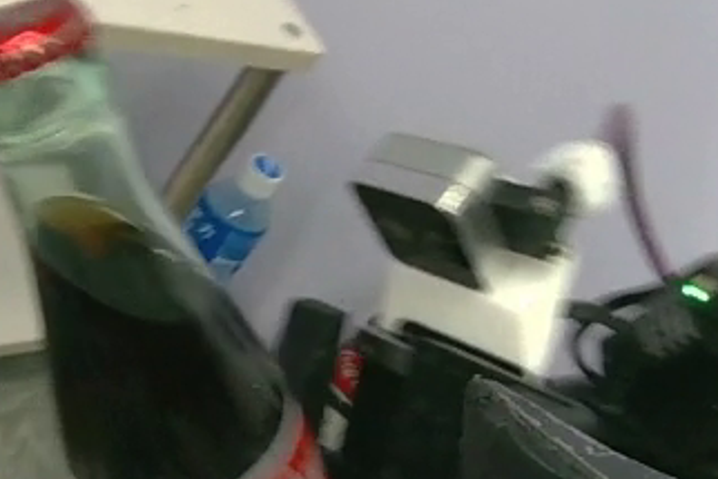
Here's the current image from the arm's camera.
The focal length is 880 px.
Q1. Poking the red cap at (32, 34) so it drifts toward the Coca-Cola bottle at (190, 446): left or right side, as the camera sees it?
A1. left

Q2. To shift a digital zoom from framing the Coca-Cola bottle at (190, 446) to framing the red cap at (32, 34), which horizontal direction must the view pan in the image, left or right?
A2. left

